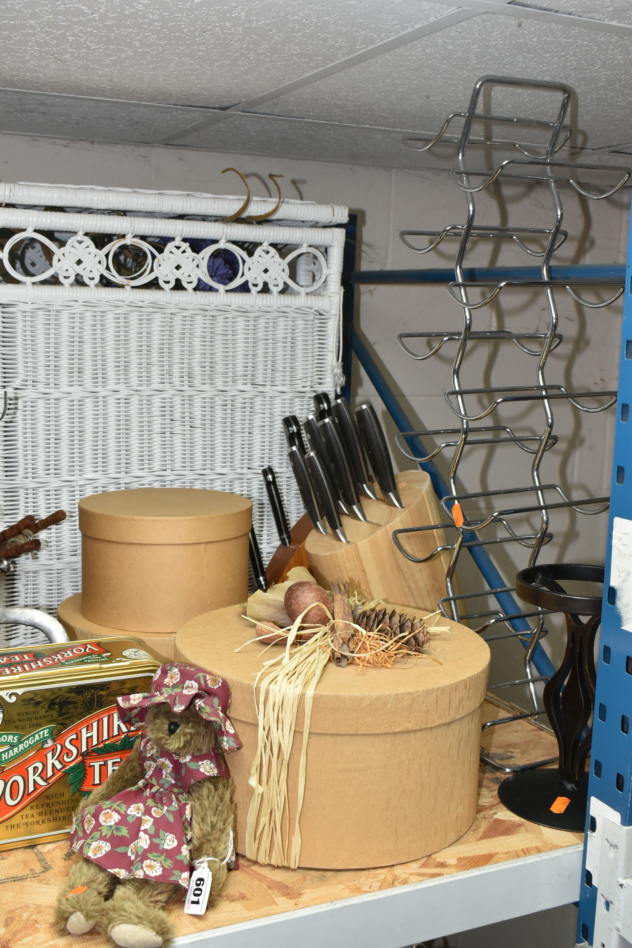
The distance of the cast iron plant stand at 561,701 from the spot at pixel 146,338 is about 2.6 feet.
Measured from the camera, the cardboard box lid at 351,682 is 4.5 feet away.
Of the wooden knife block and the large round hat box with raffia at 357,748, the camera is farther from the wooden knife block.
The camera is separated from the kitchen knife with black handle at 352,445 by 5.9 feet.
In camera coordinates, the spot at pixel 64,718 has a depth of 4.7 feet.
